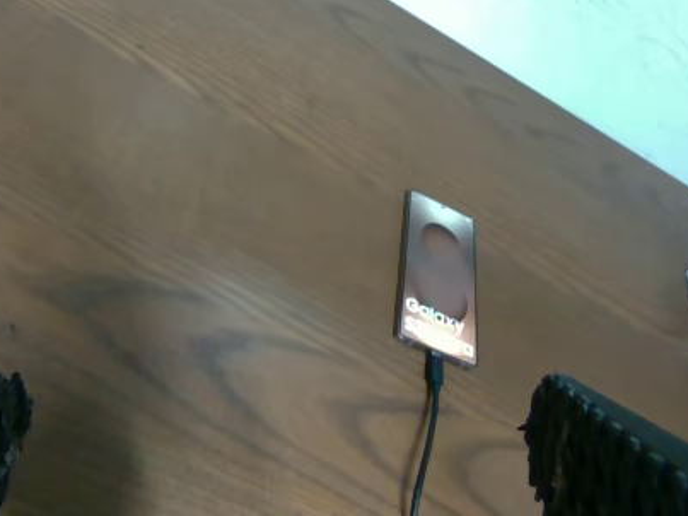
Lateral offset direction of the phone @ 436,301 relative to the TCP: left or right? right
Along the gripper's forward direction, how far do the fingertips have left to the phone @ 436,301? 323 mm
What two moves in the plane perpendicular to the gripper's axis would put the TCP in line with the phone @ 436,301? right by 135 mm and down by 209 mm
